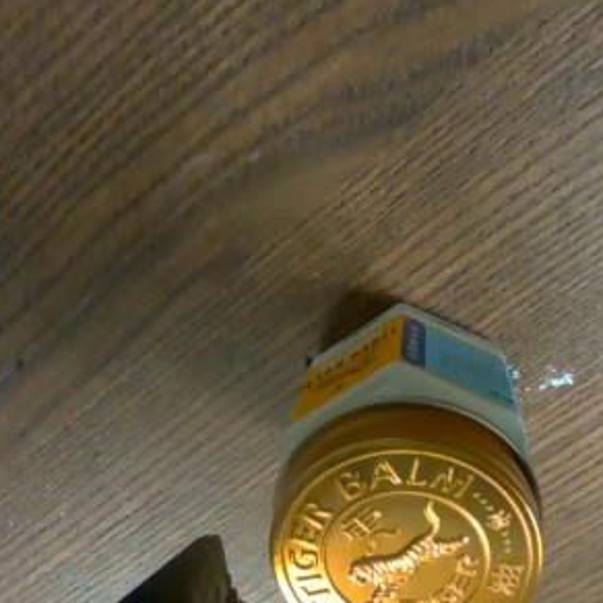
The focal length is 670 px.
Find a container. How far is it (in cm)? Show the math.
Location: (409, 550)
Endpoints: (277, 494), (529, 473)
Size in the image = sqrt((529 - 277)^2 + (494 - 473)^2) = 253 px
Physical size ≈ 3.5 cm
Depth = focal length * physical size / size in the image = 670 * 3.5 / 253 = 9.3 cm
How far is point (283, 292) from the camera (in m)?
0.135
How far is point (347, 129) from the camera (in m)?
0.123
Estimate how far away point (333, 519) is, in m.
0.091
